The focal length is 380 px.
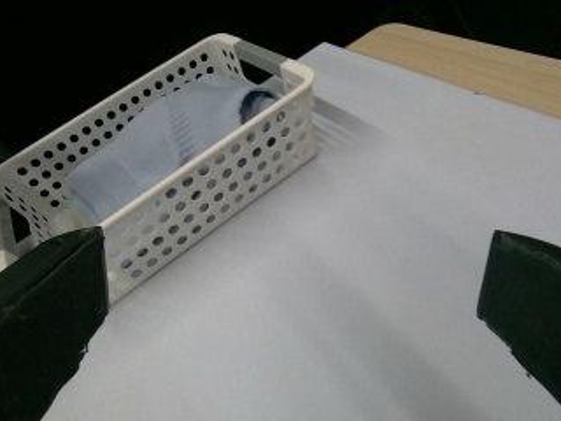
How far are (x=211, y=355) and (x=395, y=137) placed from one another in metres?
0.226

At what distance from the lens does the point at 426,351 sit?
21.4 cm

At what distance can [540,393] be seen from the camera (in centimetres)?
19.0

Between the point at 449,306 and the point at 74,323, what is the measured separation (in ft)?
0.688

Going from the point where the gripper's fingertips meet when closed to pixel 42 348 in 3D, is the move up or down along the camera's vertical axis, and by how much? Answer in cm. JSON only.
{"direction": "down", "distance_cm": 1.7}

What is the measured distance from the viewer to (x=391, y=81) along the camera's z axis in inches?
14.92

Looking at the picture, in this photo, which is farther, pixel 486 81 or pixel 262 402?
pixel 486 81

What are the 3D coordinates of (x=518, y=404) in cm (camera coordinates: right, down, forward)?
(11.3, 9.2, 18.8)

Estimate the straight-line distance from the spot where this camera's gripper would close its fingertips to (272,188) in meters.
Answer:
0.217

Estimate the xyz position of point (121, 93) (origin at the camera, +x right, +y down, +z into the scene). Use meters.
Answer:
(-0.158, -0.116, 0.367)

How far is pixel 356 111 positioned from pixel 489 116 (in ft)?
0.359

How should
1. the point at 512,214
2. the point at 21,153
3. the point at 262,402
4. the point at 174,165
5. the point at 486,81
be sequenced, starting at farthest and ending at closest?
the point at 486,81 → the point at 21,153 → the point at 174,165 → the point at 512,214 → the point at 262,402

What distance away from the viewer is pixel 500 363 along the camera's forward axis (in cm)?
20.1

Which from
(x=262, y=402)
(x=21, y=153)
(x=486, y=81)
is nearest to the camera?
(x=262, y=402)

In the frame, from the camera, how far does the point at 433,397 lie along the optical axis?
0.199 metres

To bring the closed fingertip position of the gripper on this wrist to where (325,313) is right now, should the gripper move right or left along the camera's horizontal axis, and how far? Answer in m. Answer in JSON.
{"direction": "right", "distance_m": 0.027}

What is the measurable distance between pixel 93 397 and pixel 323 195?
220mm

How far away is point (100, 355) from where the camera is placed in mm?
266

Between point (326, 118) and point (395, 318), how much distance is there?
208 millimetres

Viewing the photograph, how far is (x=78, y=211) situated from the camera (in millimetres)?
366

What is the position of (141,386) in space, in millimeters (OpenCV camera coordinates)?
(-92, 116, 244)

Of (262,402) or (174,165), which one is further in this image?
(174,165)

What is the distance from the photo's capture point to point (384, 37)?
0.477 m

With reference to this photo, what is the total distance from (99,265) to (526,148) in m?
0.301

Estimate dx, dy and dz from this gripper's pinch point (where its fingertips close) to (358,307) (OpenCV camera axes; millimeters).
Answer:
(47, 54, 128)

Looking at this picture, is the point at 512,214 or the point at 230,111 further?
the point at 230,111

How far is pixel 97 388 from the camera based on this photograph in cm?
25.0
